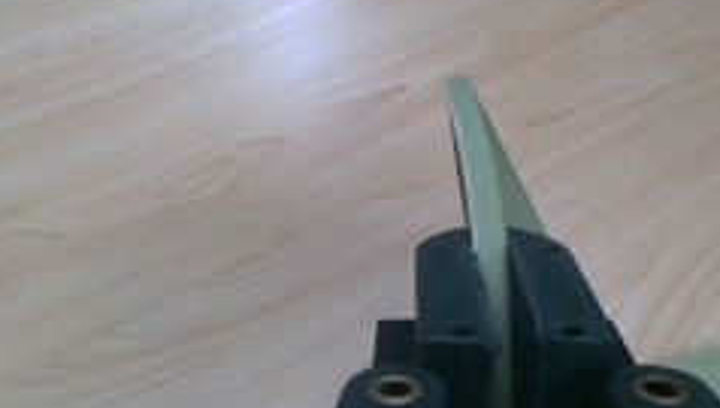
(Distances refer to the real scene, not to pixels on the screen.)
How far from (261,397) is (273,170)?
0.103 meters

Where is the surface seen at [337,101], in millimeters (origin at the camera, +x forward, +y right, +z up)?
(320, -10, 48)

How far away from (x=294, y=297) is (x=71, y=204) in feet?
0.319

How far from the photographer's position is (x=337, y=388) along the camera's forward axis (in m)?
0.230

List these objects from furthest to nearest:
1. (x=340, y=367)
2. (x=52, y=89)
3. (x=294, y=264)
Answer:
(x=52, y=89) > (x=294, y=264) > (x=340, y=367)

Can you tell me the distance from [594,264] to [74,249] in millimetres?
209

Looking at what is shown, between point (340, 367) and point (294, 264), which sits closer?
point (340, 367)

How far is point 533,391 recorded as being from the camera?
78 millimetres

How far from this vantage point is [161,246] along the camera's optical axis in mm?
261

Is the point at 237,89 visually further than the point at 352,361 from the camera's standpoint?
Yes

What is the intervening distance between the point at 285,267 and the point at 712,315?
0.178 meters

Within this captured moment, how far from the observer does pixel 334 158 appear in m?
0.297

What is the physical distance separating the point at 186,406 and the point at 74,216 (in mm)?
93

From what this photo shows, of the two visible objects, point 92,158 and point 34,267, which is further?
point 92,158

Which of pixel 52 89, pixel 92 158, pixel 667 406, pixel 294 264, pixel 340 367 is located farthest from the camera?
pixel 52 89

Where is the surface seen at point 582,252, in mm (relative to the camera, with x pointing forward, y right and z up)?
(277, 97, -21)

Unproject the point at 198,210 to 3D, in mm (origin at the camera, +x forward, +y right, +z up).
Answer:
(273, -65, -3)

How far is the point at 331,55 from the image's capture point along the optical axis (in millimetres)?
340

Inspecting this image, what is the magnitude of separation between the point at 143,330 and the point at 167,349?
0.037 feet

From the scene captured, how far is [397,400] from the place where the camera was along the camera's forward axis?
0.228ft

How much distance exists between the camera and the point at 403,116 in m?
0.318

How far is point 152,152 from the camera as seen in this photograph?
28.9 cm

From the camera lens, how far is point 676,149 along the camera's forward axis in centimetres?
32.3
